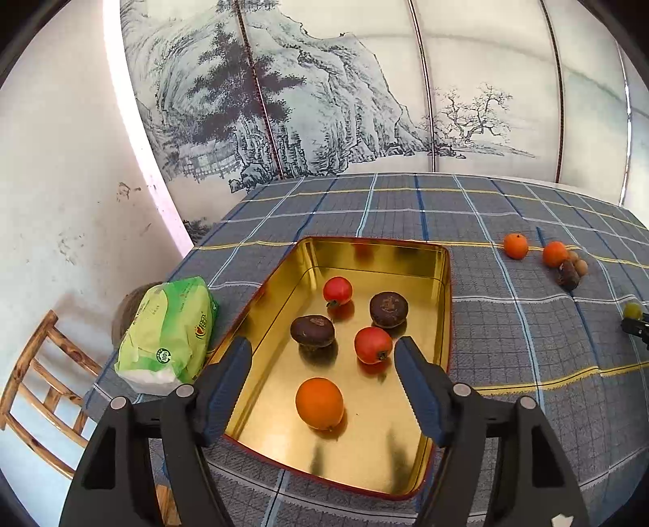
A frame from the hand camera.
Q: What depth would a depth sensor at the camera report for the red fruits at (373, 345)?
A: Around 196 mm.
Q: What depth would a depth sensor at the camera report for the orange at (319, 402)?
A: Around 158 mm.
Q: What depth would a depth sensor at the camera report for the spot at pixel (315, 403)?
A: Around 158 mm.
Q: What depth would a depth sensor at the camera report for the spot at pixel (343, 78)?
A: Around 549 mm.
Q: What depth would a depth sensor at the camera report for the spot at pixel (300, 448)?
A: Around 162 mm.
